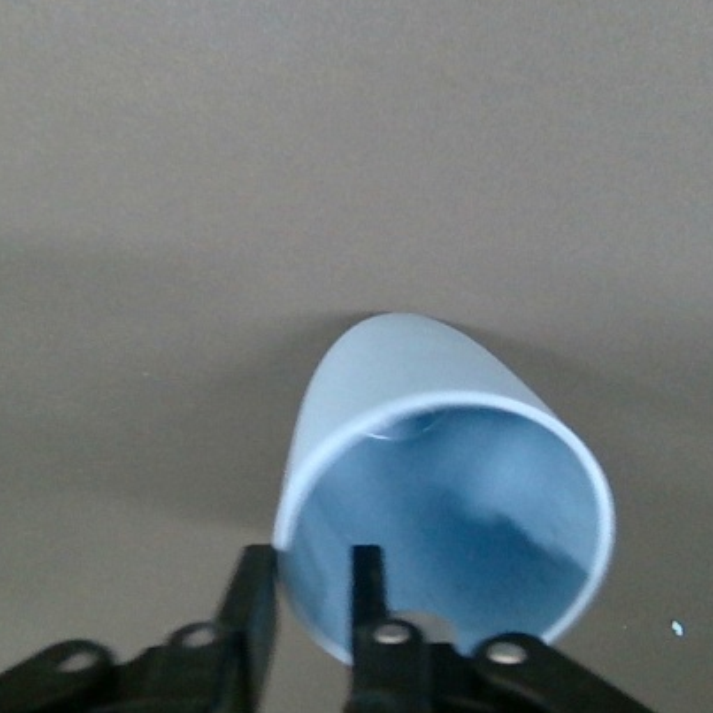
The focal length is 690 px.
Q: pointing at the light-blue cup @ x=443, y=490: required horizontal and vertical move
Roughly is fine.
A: Right by 0.04m / up by 0.01m.
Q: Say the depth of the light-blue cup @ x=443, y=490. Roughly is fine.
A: 0.23m.
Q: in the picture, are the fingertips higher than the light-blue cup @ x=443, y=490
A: No.
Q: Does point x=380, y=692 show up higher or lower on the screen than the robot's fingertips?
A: Lower.
